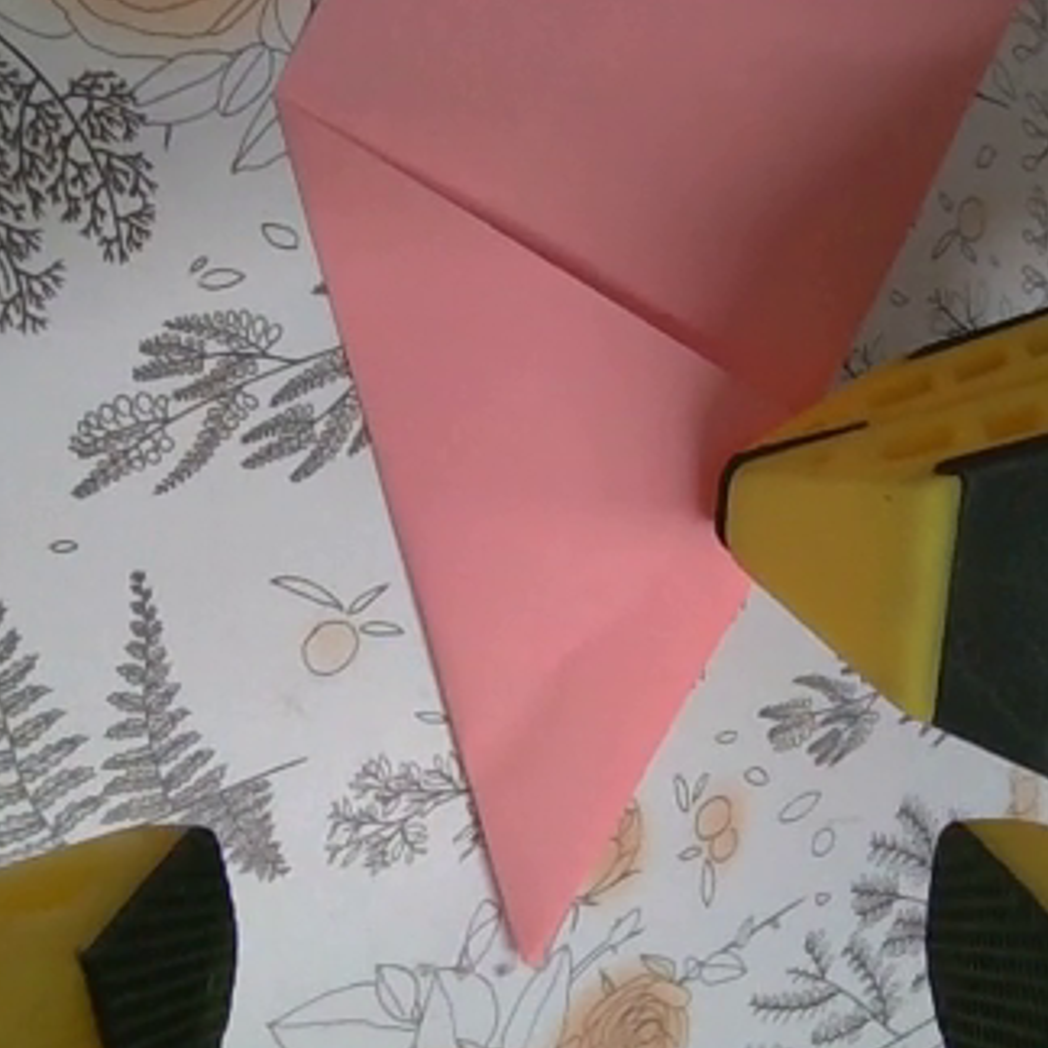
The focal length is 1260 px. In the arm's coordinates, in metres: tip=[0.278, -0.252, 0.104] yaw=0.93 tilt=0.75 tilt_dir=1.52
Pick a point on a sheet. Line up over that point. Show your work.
Sheet: at (642, 63)
Spot straight below the gripper: (157, 655)
Error right in the picture: about 0.076 m
Error up in the picture: about 0.083 m
Picture right, in the arm's axes = (cos(yaw), sin(yaw)) = (cos(0.93), sin(0.93)) = (0.598, 0.802)
Picture up, in the arm's axes = (-sin(yaw), cos(yaw)) = (-0.802, 0.598)
Move = error right * picture right + error up * picture up = 0.076 * (0.598, 0.802) + 0.083 * (-0.802, 0.598) = (-0.021, 0.111) m
Goal = tip + move = (0.278, -0.252) + (-0.021, 0.111) = (0.257, -0.141) m
Distance to move = sqrt((-0.021)^2 + 0.111^2) = 0.113 m
Lined up to begin with (within 0.02 m)? 0.113 >= 0.02, so no
